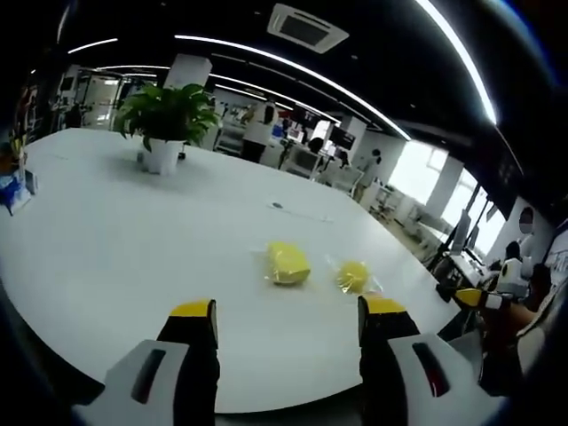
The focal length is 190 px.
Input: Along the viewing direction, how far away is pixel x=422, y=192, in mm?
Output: 4203
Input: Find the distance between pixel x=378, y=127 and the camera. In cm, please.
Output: 575.5
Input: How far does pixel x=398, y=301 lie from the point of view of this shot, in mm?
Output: 416
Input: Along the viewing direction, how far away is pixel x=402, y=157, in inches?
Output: 194.7
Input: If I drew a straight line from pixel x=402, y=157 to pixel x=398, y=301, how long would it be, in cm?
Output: 596.6
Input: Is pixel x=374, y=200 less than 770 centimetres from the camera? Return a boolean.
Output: true
